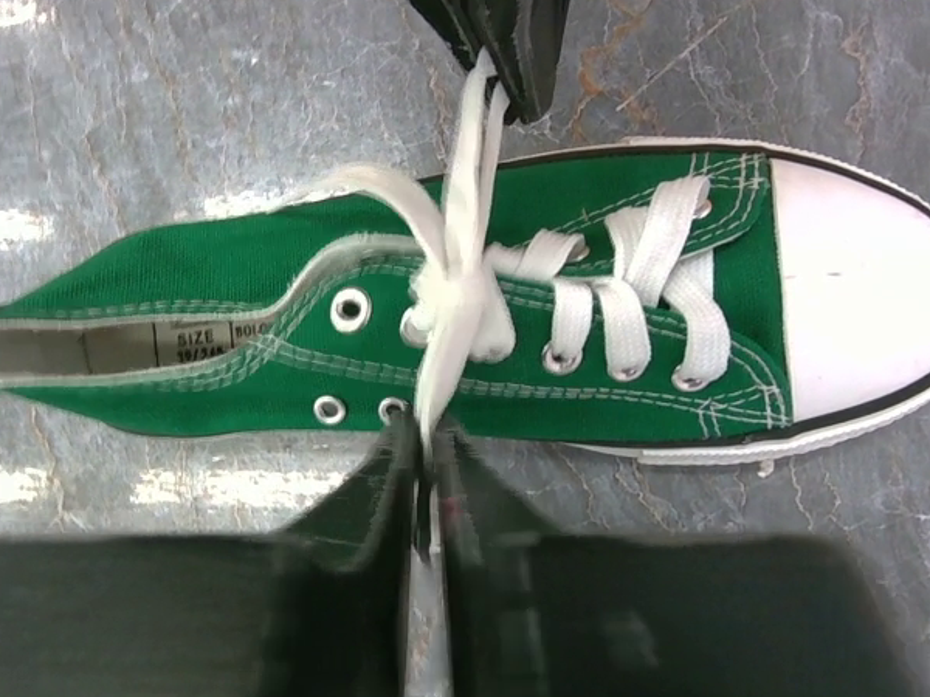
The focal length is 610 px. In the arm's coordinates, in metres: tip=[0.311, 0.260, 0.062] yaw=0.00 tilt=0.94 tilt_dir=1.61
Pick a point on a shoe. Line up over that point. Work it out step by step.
Shoe: pixel (678, 301)
Where the gripper would land: (425, 434)
Offset right in the picture ≈ 0.061 m
Offset up in the picture ≈ 0.032 m
Picture right, in the arm's axes = (cos(yaw), sin(yaw)) = (cos(0.00), sin(0.00)) = (1.000, 0.000)
Picture up, in the arm's axes = (-sin(yaw), cos(yaw)) = (0.000, 1.000)
Move = offset right × picture right + offset up × picture up = 0.061 × (1.000, 0.000) + 0.032 × (0.000, 1.000) = (0.061, 0.032) m
Target = tip + move = (0.311, 0.260) + (0.061, 0.032) = (0.372, 0.292) m
Length of the move = √(0.061² + 0.032²) = 0.069 m
Lined up before the move (within 0.02 m)? 0.069 ≥ 0.02, so no
